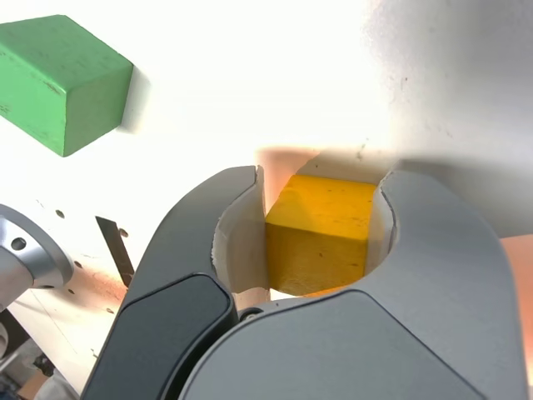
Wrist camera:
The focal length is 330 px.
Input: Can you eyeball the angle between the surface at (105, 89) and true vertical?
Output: around 1°
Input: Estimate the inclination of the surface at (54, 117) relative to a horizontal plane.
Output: around 6°
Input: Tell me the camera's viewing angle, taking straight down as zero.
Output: around 42°
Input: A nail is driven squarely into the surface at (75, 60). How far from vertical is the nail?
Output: around 90°
